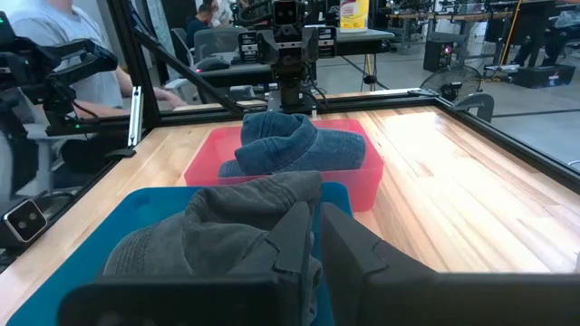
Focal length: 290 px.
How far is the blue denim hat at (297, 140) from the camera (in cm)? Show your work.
Actual size ≈ 16.8 cm
Endpoints: (242, 144), (361, 137)
Apparent size = √((361 − 242)² + (144 − 137)²) = 119 px
Depth = focal length × actual size ÷ apparent size = 290 × 16.8 ÷ 119 = 40.9 cm
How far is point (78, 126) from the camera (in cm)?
77.9
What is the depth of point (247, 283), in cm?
3.4
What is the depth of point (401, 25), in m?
4.833
